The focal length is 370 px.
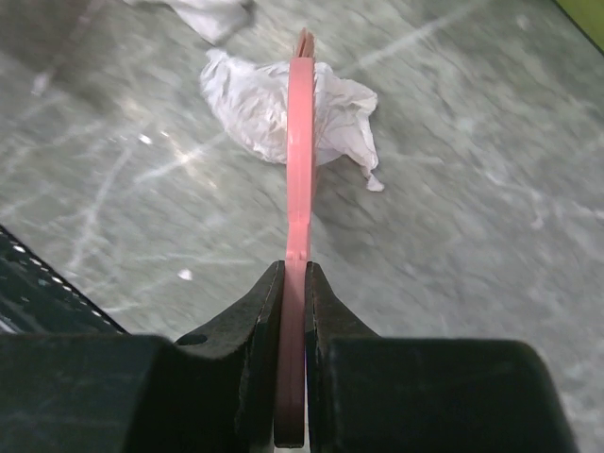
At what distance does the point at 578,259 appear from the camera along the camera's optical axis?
266 millimetres

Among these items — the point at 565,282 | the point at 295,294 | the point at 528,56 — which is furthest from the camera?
the point at 565,282

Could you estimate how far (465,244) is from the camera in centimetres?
27.0

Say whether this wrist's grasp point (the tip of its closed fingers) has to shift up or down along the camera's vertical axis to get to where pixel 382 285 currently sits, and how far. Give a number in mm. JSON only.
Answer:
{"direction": "down", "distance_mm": 28}

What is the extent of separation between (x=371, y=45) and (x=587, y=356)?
0.918ft

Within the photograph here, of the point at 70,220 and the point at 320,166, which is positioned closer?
the point at 320,166

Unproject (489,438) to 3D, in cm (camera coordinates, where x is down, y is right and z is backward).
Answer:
(1.7, 1.5, -3.0)

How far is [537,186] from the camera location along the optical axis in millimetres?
259

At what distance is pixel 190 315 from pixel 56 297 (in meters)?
0.113

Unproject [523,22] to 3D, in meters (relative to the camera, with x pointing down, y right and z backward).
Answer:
(-0.133, 0.141, -0.242)

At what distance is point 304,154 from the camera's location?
0.459 feet

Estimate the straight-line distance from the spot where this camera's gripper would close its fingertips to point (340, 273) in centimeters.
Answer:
13.6

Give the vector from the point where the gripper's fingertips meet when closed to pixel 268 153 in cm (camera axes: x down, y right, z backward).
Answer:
(-6.8, -2.3, -10.9)

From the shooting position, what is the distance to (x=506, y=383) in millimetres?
32

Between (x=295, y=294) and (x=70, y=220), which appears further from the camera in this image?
(x=70, y=220)

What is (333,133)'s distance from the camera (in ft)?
0.832

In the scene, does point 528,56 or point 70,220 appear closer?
point 528,56

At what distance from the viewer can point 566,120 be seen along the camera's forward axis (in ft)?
0.821

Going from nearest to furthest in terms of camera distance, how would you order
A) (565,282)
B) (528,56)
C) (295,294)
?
(295,294) < (528,56) < (565,282)

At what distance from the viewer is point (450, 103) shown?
254mm

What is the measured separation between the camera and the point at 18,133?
0.920 ft

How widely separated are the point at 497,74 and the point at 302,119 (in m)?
0.180

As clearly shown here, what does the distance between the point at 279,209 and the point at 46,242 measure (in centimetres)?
19.1

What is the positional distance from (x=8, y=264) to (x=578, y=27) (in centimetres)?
45.5

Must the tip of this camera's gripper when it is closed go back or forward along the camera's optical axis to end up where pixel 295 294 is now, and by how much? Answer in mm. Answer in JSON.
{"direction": "back", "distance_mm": 27}

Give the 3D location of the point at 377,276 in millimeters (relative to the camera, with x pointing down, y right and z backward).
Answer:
(40, 51, -279)

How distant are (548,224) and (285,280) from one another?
225mm
